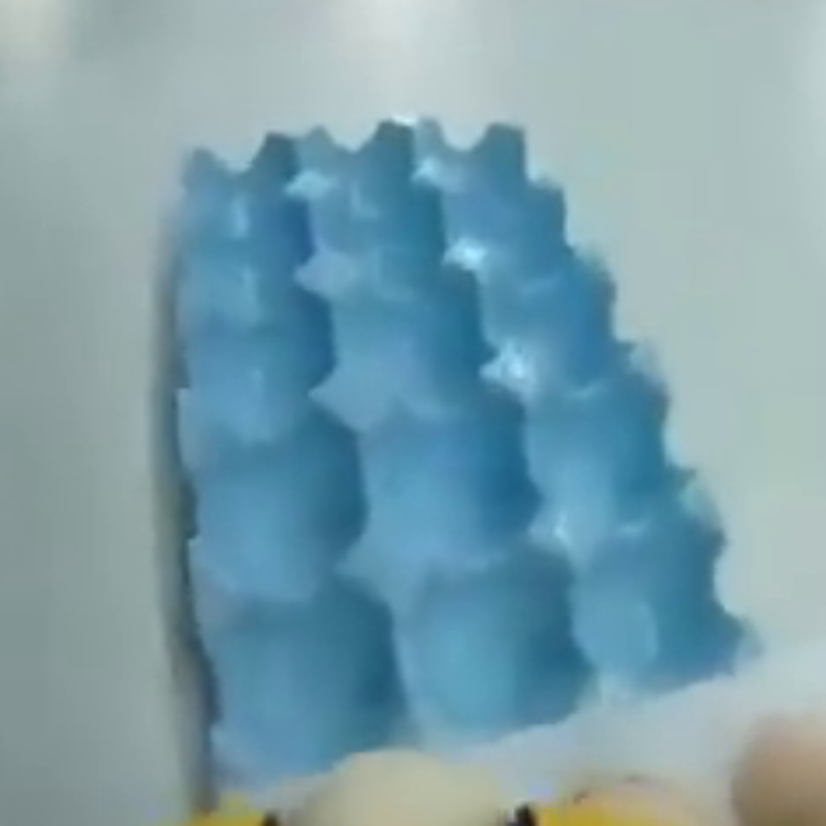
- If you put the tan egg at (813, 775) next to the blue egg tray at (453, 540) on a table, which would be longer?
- The blue egg tray.
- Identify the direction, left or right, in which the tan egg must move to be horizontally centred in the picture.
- Left.
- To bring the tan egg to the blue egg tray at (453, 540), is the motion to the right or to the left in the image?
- Left.
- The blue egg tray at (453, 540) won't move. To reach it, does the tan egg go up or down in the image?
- Up.
